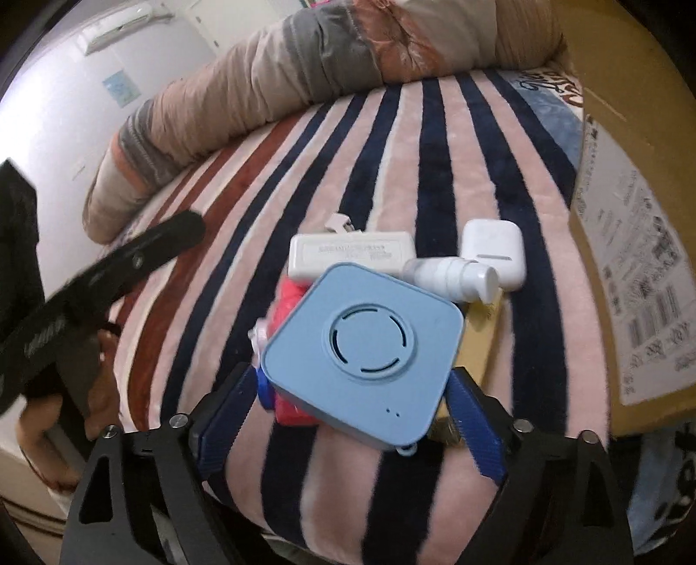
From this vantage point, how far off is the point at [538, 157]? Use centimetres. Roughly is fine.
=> 18 centimetres
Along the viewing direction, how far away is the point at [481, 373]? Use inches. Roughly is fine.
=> 5 inches
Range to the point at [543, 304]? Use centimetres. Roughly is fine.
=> 13 centimetres
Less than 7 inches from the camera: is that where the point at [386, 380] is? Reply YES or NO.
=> YES
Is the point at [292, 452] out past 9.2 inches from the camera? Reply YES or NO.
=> NO
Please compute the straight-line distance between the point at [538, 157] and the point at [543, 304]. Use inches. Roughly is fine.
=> 6 inches
